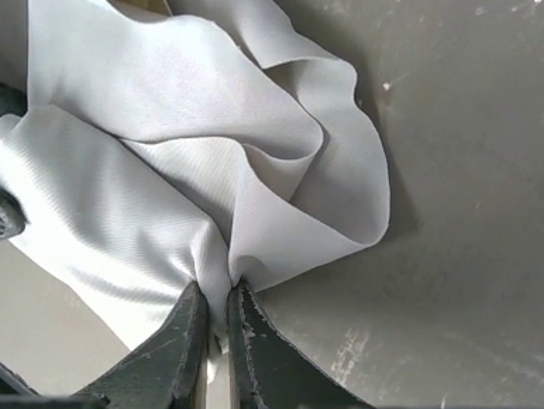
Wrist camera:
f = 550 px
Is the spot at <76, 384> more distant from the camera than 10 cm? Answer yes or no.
Yes.
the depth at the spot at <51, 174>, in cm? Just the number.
12.8
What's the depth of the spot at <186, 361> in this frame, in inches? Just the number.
3.5
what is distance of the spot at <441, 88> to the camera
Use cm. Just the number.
10.6
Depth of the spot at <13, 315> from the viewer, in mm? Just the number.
222
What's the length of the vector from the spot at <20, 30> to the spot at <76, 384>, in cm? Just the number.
13.7
